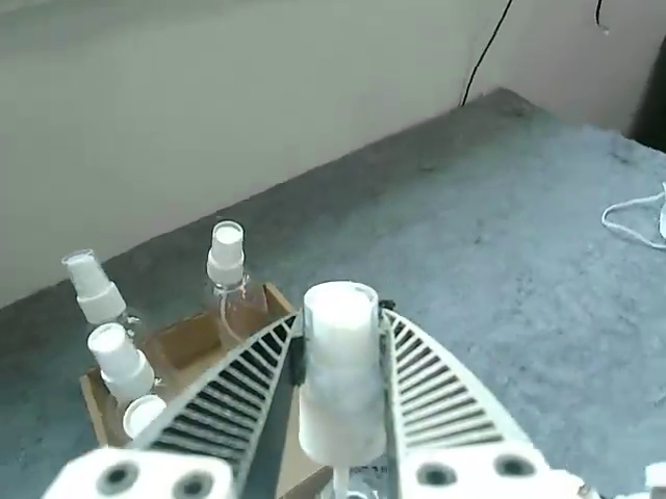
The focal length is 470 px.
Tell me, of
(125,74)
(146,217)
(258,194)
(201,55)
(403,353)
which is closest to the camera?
(403,353)

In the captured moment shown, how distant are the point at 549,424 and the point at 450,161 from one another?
1.124ft

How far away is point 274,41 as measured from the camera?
0.458 metres

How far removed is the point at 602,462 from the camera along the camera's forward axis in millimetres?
304

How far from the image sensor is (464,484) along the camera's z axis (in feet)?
0.224

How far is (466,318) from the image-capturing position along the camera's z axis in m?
0.397

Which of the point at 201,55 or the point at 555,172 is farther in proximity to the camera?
the point at 555,172

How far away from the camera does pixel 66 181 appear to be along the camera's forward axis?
1.358 ft

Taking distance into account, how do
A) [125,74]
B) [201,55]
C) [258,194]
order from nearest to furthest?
[125,74] < [201,55] < [258,194]

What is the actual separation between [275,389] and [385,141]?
0.556 m

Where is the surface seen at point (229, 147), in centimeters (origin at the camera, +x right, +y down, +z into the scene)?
(-10.8, -10.7, 49.3)

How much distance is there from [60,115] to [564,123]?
1.945 ft

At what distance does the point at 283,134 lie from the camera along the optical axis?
1.724 feet

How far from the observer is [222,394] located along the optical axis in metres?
0.095

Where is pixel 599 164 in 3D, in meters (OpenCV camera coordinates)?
(0.315, -0.099, 0.557)

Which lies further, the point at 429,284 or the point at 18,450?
the point at 429,284

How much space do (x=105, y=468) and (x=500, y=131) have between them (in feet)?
2.101

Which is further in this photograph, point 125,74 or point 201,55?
point 201,55

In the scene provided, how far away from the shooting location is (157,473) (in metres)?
0.071

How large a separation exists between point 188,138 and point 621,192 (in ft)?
1.517

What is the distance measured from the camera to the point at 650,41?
937 mm

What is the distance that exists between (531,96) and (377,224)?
1.516 feet

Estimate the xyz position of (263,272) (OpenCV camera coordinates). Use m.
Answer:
(-0.066, 0.023, 0.452)
